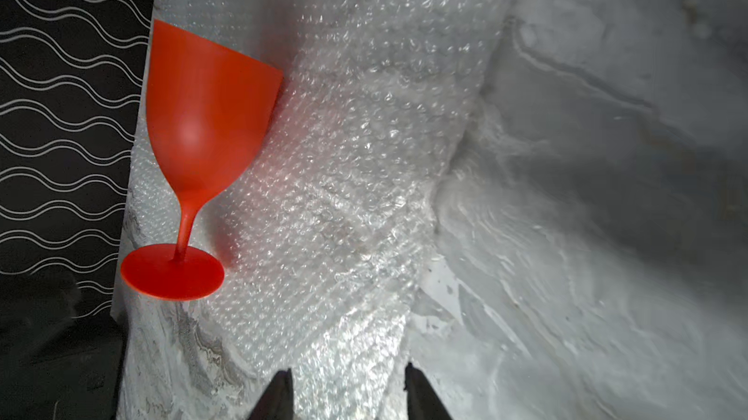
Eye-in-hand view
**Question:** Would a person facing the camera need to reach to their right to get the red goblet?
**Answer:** Yes

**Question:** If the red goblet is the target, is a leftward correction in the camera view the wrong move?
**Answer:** No

